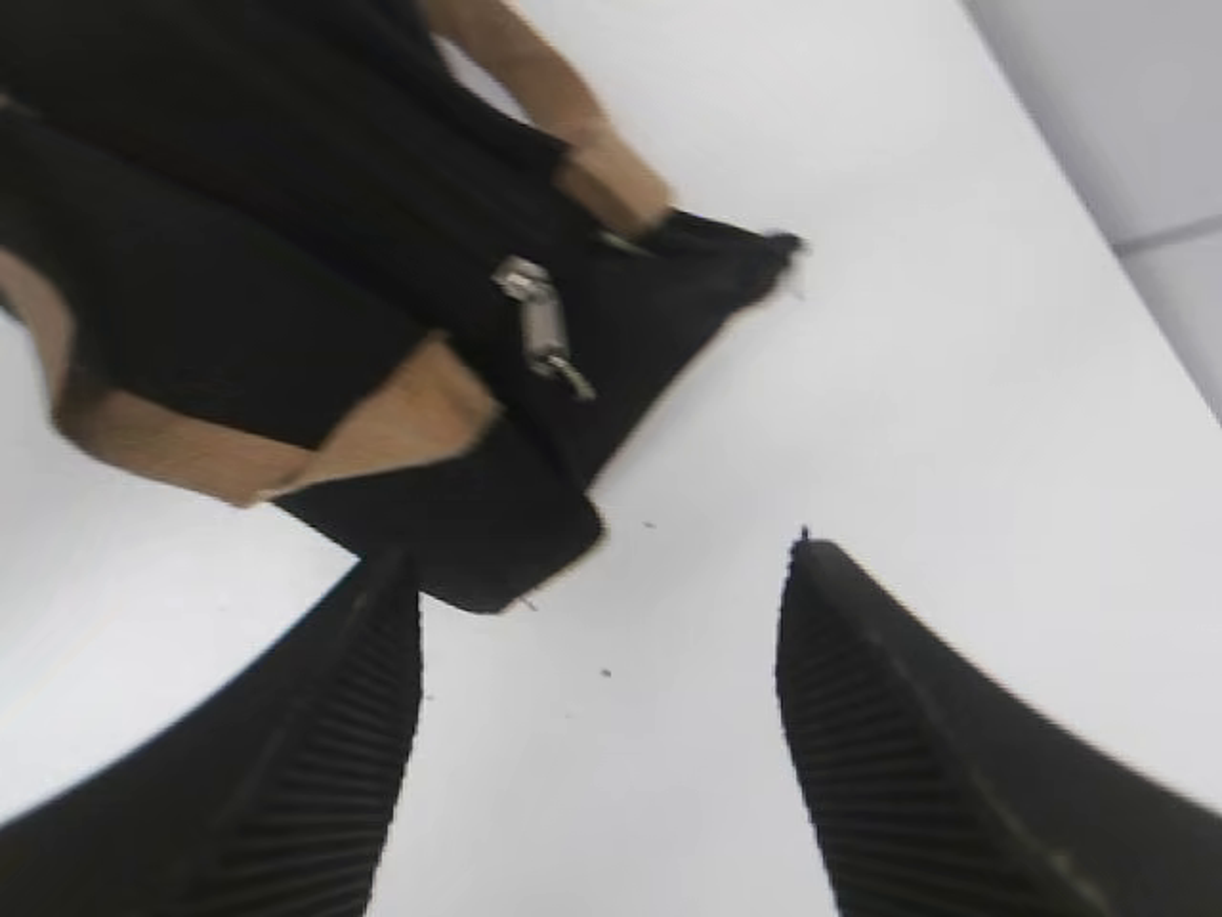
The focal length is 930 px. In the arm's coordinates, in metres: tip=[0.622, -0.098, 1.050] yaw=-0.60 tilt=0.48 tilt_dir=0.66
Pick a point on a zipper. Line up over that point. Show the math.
Zipper: pixel (524, 281)
Where the gripper would land: (502, 511)
Offset right in the image ≈ 0.008 m
Offset up in the image ≈ 0.083 m
Image right, in the arm's axes = (cos(yaw), sin(yaw)) = (cos(-0.60), sin(-0.60)) = (0.825, -0.565)
Image up, in the arm's axes = (-sin(yaw), cos(yaw)) = (0.565, 0.825)
Move = offset right · image right + offset up · image up = 0.008 · (0.825, -0.565) + 0.083 · (0.565, 0.825) = (0.053, 0.064) m
Target = tip + move = (0.622, -0.098) + (0.053, 0.064) = (0.675, -0.034) m
Distance to move = √(0.053² + 0.064²) = 0.083 m
Lined up before moving (within 0.02 m)? 0.083 ≥ 0.02, so no
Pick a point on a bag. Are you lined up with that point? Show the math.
Bag: pixel (333, 291)
Where the gripper would land: (502, 511)
Offset right in the image ≈ -0.056 m
Offset up in the image ≈ 0.075 m
Image right, in the arm's axes = (cos(yaw), sin(yaw)) = (cos(-0.60), sin(-0.60)) = (0.825, -0.565)
Image up, in the arm's axes = (-sin(yaw), cos(yaw)) = (0.565, 0.825)
Move = offset right · image right + offset up · image up = -0.056 · (0.825, -0.565) + 0.075 · (0.565, 0.825) = (-0.004, 0.094) m
Target = tip + move = (0.622, -0.098) + (-0.004, 0.094) = (0.618, -0.004) m
Distance to move = √((-0.004)² + 0.094²) = 0.094 m
Lined up (within 0.02 m)? 0.094 ≥ 0.02, so no
